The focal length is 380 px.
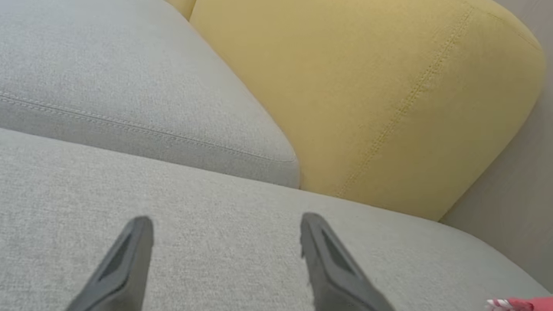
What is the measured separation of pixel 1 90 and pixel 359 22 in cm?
57.4

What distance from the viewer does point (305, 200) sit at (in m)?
0.43

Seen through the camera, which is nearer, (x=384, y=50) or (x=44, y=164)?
(x=44, y=164)

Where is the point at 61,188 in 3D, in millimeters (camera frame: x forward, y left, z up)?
(236, 145, -22)

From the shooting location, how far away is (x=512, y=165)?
75.8 cm

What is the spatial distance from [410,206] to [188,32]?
723 millimetres

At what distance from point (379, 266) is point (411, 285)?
0.03 meters

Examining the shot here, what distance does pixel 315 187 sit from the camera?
69.3 centimetres

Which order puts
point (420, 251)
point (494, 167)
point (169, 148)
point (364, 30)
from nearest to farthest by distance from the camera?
point (420, 251) < point (169, 148) < point (364, 30) < point (494, 167)

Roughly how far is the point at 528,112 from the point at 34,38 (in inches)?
31.56

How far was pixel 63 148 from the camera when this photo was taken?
0.995 ft

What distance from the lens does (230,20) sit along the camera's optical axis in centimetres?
114.7

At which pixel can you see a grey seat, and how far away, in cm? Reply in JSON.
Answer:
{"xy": [78, 63], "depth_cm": 48.8}

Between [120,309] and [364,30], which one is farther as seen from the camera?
[364,30]

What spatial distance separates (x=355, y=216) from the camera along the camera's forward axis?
0.45 m

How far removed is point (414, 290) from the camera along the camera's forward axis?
33.7 cm

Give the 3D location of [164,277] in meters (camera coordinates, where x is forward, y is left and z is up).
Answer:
(0.206, 0.065, -0.071)

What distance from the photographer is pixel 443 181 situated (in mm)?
715
